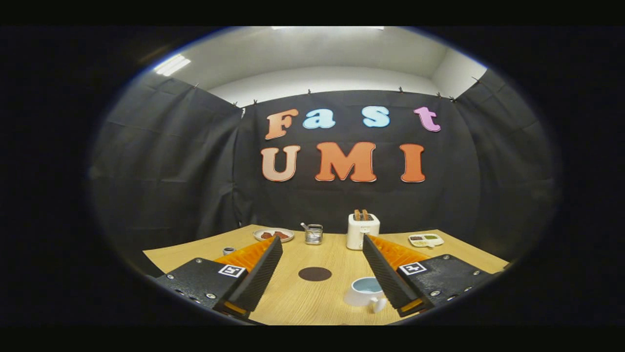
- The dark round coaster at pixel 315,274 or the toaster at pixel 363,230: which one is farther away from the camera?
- the toaster
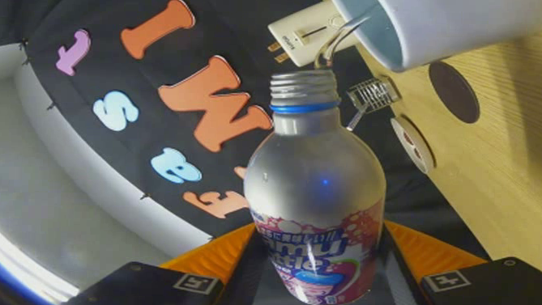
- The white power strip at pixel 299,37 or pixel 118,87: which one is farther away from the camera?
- pixel 118,87
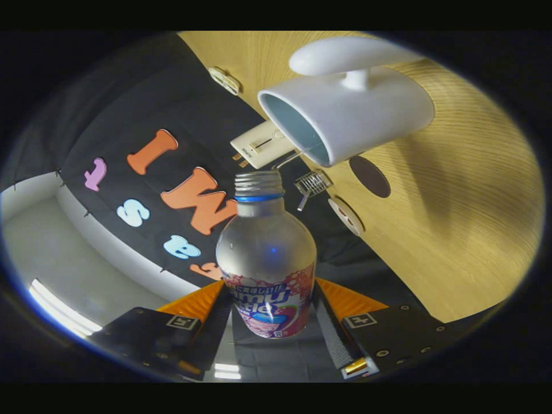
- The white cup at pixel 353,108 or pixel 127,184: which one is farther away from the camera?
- pixel 127,184
